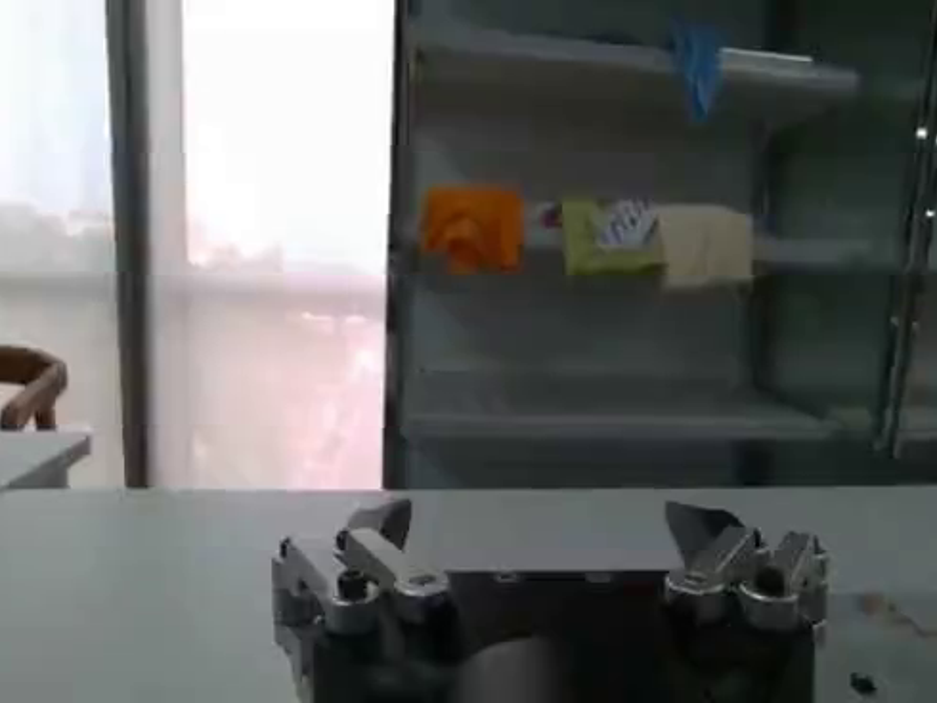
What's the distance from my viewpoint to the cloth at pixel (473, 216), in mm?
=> 1130
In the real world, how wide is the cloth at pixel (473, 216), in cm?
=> 18.0
